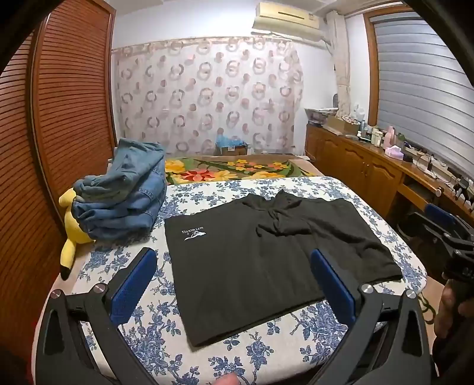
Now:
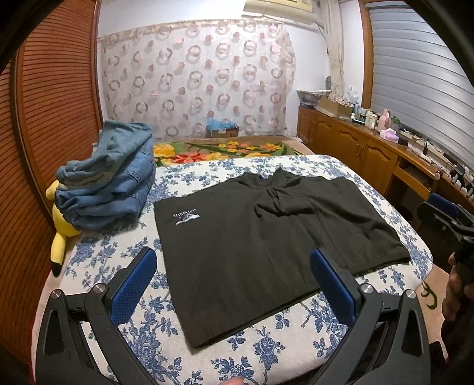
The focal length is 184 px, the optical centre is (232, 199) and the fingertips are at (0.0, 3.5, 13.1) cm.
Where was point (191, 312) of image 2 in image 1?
[193, 316]
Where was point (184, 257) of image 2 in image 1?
[190, 269]
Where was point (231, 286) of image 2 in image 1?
[230, 295]
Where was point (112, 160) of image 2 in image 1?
[128, 180]
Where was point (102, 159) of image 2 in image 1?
[119, 178]
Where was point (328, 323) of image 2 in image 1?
[315, 332]
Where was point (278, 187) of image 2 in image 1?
[279, 209]
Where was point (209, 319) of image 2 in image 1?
[209, 322]
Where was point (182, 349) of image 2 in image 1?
[183, 347]
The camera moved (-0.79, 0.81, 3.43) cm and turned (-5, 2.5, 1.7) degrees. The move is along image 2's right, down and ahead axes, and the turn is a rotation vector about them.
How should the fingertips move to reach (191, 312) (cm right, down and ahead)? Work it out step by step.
Same point in image 1: (193, 316)
Lens distortion: too large to triangulate
Depth ≈ 17.3 cm
Right of the camera ≈ -4.6 cm
Down from the camera ≈ 12.5 cm
Offset = (right, down, depth) − fingertips = (-4.6, 12.5, 17.3) − (0.0, 3.5, 13.1) = (-4.6, 9.0, 4.2) cm
If I closed now, would that point be between the fingertips? no
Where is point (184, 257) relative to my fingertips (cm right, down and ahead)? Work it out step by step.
Same point in image 1: (190, 269)
Lens distortion: small
With the camera's turn undone = (190, 269) rotated by (5, -2.5, -1.7) degrees = (185, 253)
Parallax in y = 253 − 257 = -4 px, too small to triangulate
Depth ≈ 23.6 cm
Right of the camera ≈ -6.5 cm
Down from the camera ≈ 7.9 cm
Offset = (right, down, depth) − fingertips = (-6.5, 7.9, 23.6) − (0.0, 3.5, 13.1) = (-6.5, 4.4, 10.5) cm
If I closed now, would that point be between the fingertips? no
